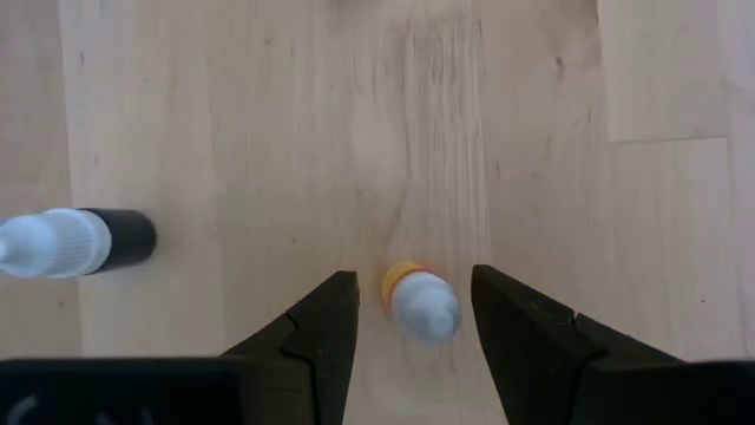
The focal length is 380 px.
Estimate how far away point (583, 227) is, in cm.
13.2
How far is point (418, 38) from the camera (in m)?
0.130
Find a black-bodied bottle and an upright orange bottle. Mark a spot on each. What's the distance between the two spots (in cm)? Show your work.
Black-bodied bottle: pixel (83, 240), depth: about 9.1 cm
Upright orange bottle: pixel (419, 301), depth: about 9.7 cm
Gap in the image plane: about 8.3 cm
Depth gap = 9.7 - 9.1 = 0.6 cm
Total distance = sqrt(gap in the image plane^2 + depth gap^2) = sqrt(8.3^2 + 0.6^2) = 8.3 cm
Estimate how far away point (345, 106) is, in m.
0.128
